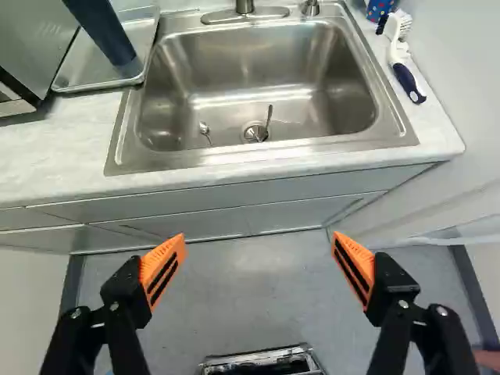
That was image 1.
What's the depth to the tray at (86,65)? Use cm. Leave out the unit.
46.1
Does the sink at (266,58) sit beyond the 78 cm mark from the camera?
No.
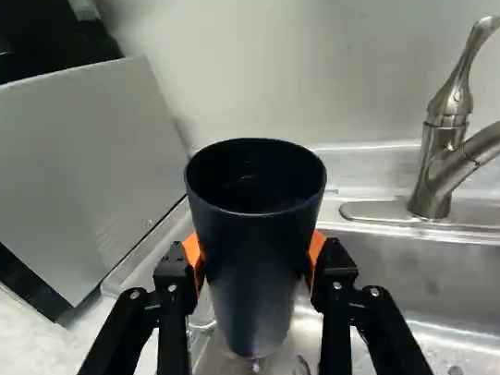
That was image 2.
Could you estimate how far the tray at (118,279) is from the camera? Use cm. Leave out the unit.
37.4
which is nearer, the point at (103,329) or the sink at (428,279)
point at (103,329)
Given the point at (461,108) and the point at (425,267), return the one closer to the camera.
point at (461,108)
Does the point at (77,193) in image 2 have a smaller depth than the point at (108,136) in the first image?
Yes.
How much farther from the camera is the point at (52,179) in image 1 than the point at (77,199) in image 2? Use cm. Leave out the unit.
6.3
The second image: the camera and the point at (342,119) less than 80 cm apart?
Yes.
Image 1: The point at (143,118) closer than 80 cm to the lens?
Yes.
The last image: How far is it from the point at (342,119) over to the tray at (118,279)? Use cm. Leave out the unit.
49.6
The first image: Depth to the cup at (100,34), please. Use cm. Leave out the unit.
37.2
